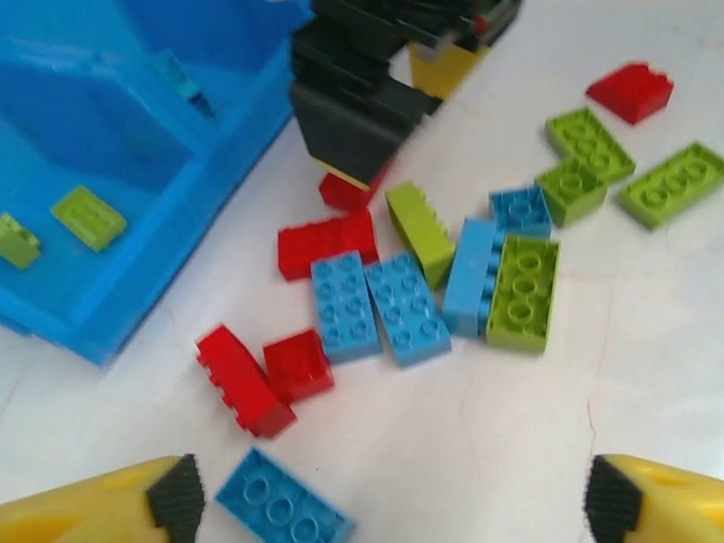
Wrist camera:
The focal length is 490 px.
From the viewpoint of this photo, the blue lego is 9.2 inches away.
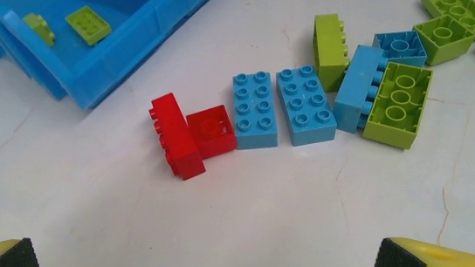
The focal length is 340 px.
From the viewpoint of this photo, the legos is 10.6 inches away.
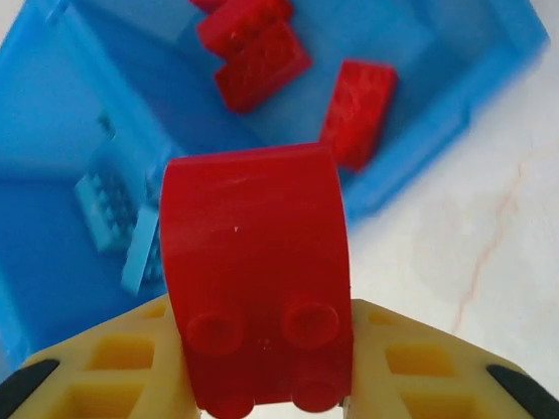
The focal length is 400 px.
From the viewpoint of this photo, the blue tray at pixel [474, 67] is 6.9 inches away.
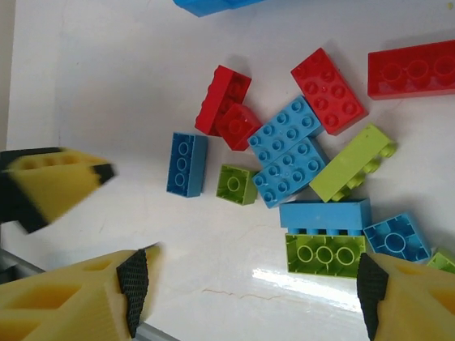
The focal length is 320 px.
From the viewpoint of this photo, the upturned green brick is 9.6 inches away.
